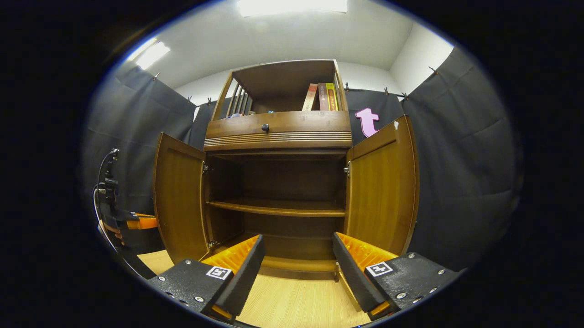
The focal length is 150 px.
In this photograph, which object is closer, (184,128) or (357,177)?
(357,177)

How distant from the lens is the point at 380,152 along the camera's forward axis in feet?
0.850

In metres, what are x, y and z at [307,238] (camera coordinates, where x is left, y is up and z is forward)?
(-0.086, -0.501, 0.806)

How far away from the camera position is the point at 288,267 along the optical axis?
0.455 m

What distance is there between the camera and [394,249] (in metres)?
0.162

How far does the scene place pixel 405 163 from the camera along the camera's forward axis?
0.579 ft

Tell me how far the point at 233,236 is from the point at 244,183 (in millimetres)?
383

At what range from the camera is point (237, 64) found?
1.595 m

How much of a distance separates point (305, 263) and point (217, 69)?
9.124 ft

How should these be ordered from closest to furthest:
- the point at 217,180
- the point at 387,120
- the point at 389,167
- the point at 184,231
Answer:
the point at 389,167
the point at 184,231
the point at 217,180
the point at 387,120

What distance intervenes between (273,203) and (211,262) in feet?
1.850

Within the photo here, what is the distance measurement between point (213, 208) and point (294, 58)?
2.443 m

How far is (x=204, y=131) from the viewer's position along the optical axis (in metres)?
1.098

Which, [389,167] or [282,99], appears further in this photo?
[282,99]

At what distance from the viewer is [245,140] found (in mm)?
474

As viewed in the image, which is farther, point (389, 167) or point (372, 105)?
point (372, 105)

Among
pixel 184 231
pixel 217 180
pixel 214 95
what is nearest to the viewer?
pixel 184 231

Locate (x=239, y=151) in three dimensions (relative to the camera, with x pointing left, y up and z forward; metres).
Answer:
(0.186, 0.063, 0.480)

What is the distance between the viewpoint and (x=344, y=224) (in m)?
0.466

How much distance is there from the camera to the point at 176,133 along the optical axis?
978 millimetres

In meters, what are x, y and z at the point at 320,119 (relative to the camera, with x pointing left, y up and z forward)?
(-0.092, 0.185, 0.469)

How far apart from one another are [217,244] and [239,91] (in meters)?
0.999

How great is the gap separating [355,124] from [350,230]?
89.6 cm
